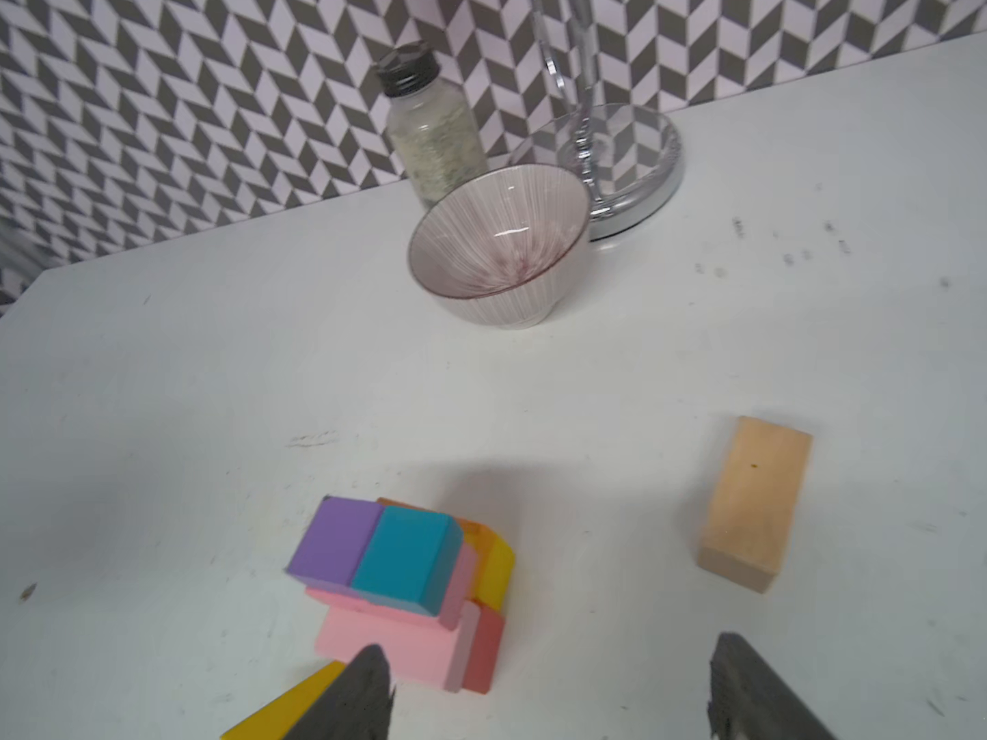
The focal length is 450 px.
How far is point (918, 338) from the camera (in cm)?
23.1
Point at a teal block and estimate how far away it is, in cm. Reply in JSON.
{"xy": [404, 572], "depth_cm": 15.1}
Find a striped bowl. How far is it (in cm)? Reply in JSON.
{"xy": [499, 242], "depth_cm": 31.6}
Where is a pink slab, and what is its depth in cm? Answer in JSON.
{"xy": [427, 652], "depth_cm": 16.4}
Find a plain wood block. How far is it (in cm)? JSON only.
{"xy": [750, 515], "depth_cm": 17.7}
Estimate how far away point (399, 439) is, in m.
0.282
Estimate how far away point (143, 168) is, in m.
0.479
